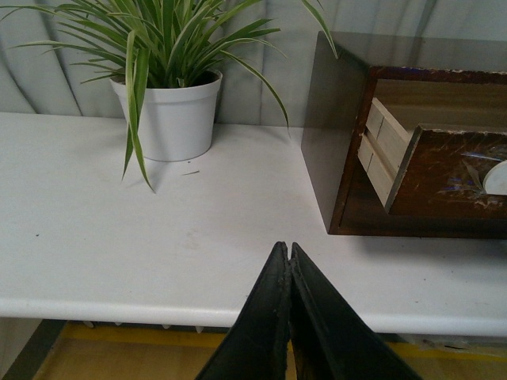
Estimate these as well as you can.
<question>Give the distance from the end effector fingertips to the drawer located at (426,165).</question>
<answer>17.4cm.</answer>
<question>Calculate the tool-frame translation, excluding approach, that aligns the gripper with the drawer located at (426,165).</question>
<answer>11.5cm right; 2.9cm down.</answer>
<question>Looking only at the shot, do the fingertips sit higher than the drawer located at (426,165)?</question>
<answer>No.</answer>
